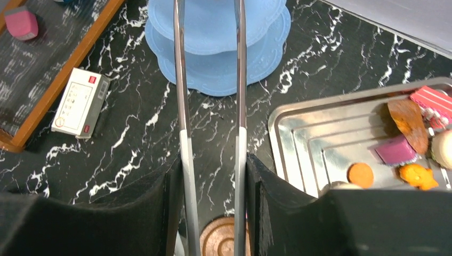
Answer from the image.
To open up the sideways distance to the orange pastry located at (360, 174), should the arm shift left or right as seen by the wrist camera?

left

Suppose the picture were reflected as in a mirror. Where would the gripper sit relative to the orange pastry, left or right?

right

Would you be wrong to say the metal tray located at (327, 130) is in neither the centre nor the left of the picture?

no

